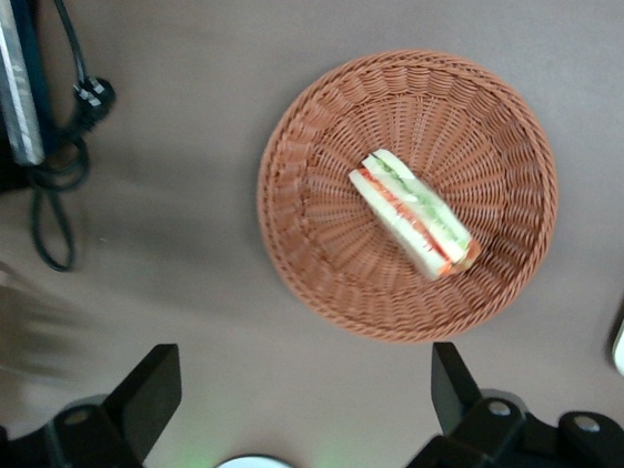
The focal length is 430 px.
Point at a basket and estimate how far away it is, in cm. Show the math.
Location: (464, 132)
Opposite edges: (258, 196), (556, 196)
Size in pixels = 556 − 258 = 298 px
True size ≈ 29.0 cm
Depth = focal length × true size / size in pixels = 430 × 29.0 / 298 = 41.8 cm
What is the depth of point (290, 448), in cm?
55.9
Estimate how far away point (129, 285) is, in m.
0.52
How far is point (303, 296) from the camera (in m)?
0.45
